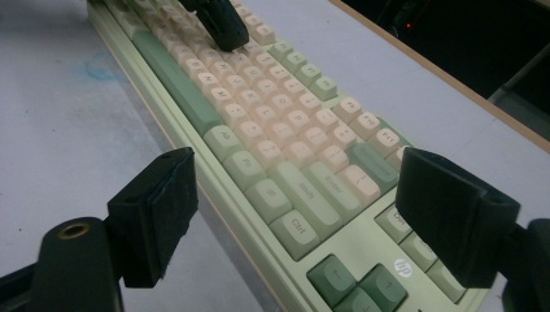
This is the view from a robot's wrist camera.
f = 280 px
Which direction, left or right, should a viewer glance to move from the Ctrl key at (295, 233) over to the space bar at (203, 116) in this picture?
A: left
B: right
A
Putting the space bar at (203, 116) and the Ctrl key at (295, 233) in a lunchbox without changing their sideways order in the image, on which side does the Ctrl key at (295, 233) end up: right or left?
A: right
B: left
A
